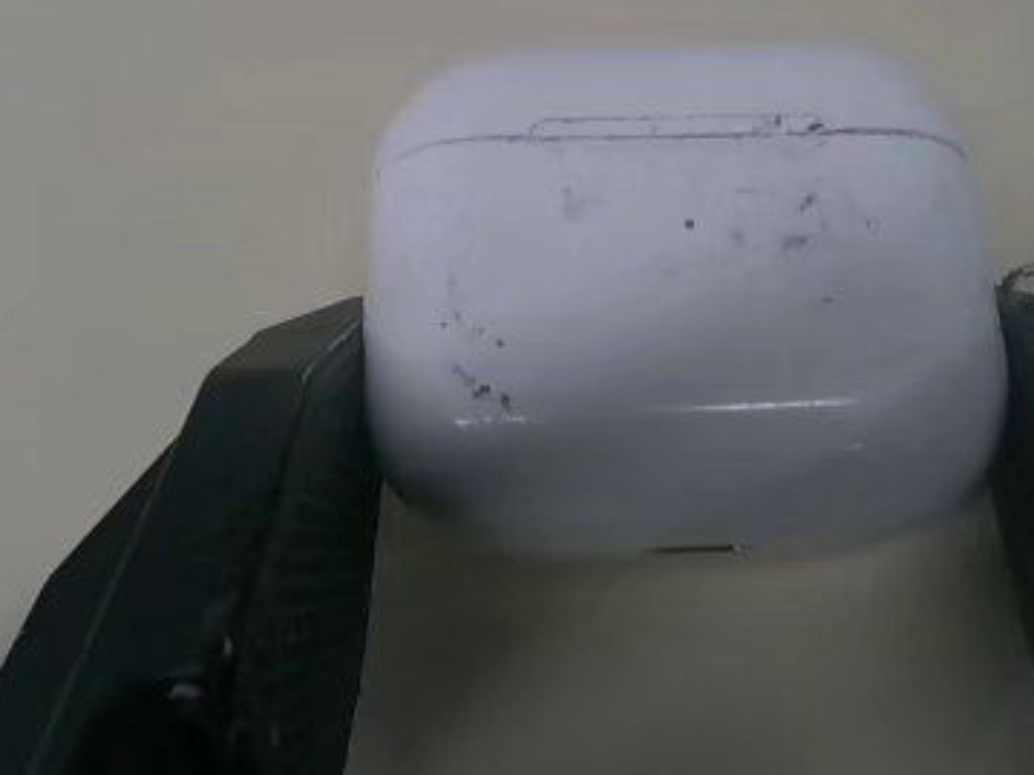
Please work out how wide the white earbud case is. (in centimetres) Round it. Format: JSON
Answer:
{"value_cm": 5}
